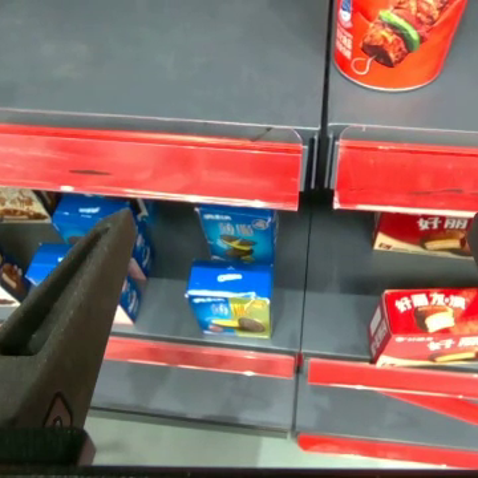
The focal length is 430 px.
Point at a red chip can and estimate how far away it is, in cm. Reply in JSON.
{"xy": [396, 33], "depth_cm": 23.8}
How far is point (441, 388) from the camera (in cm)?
60.8
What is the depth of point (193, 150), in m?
0.257
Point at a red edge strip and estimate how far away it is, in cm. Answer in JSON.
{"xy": [138, 351], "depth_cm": 63.6}
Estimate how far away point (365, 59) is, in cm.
25.5
